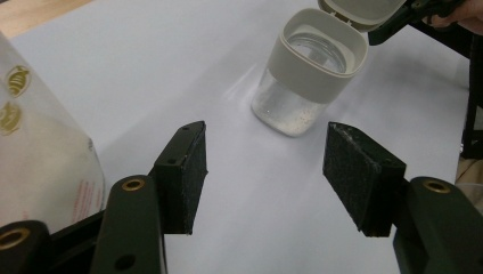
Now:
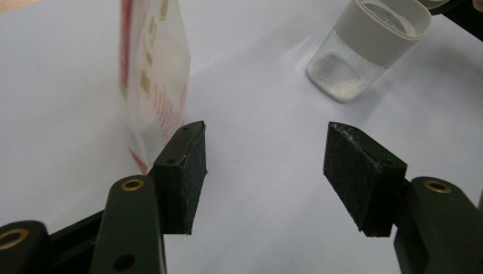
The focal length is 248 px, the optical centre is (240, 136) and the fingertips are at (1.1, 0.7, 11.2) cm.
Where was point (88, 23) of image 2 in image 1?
out of view
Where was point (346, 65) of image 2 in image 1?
[290, 101]
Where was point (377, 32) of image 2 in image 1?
[309, 72]
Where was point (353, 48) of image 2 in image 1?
[291, 89]
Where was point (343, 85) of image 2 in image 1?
[290, 121]
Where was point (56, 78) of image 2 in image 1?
out of view
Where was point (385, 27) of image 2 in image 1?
[317, 68]
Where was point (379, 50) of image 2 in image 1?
[317, 89]
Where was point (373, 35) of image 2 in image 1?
[306, 76]
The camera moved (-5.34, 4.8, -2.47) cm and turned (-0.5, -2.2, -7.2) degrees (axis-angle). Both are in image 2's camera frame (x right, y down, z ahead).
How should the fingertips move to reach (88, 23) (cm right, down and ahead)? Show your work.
Same point in image 1: out of view, so can't triangulate
Depth ≈ 26.3 cm
Right of the camera ≈ -16.4 cm
Down from the camera ≈ -12.1 cm
From the fingertips = (right, down, depth) - fingertips = (-16.4, -12.1, 26.3) - (1.1, 0.7, 11.2) = (-17.5, -12.8, 15.1) cm
Between the fingers? no
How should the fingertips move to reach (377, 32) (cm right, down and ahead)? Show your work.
Same point in image 1: (309, 72)
Lens distortion: small
Corrected for the turn = (309, 72) rotated by (0.5, 2.2, 7.2) degrees = (327, 79)
Disparity in x = 327 - 377 = -50 px
Pixels from centre = 327 - 240 = 87 px
Depth = (focal length · move right - pixels from centre · move ahead) / disparity = (248 · (-5.34) - 87 · (-2.47)) / (-50) = (-1324.32 - (-214.89)) / (-50) = -1109.43 / (-50) = 22.2 cm
Right of the camera ≈ 12.4 cm
Down from the camera ≈ -9.4 cm
From the fingertips = (right, down, depth) - fingertips = (12.4, -9.4, 22.2) - (1.1, 0.7, 11.2) = (11.3, -10.1, 11.0) cm
Between the fingers? no
